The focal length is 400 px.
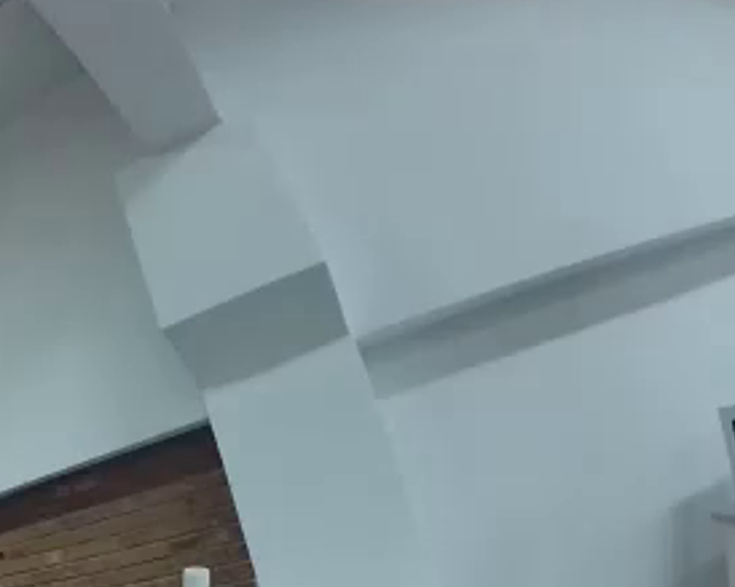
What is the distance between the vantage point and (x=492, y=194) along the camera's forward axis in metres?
1.199

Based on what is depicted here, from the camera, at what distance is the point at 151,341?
40.27 inches

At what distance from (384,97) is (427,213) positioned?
43.3cm

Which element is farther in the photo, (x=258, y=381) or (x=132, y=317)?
(x=132, y=317)

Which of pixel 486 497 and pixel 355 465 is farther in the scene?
pixel 486 497

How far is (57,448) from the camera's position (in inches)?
34.72

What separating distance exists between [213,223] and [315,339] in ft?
1.186

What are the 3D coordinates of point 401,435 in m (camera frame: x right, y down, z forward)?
(0.103, 0.365, 1.076)

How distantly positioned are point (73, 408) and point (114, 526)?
40.7cm

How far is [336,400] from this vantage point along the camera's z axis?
36.75 inches

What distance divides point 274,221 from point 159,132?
0.424m

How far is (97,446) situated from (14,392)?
399 millimetres

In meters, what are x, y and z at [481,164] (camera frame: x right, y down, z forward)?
(0.321, -0.358, 1.238)

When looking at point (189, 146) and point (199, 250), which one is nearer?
point (199, 250)

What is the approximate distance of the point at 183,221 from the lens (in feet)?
3.077

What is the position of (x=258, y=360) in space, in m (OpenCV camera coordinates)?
(-0.251, 0.153, 0.945)

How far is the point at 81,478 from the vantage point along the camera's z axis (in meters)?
0.964

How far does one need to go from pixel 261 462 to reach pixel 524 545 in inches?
29.09

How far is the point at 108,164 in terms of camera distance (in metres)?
1.275

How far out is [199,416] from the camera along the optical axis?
95.0cm

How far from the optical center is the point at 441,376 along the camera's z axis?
1.144 metres
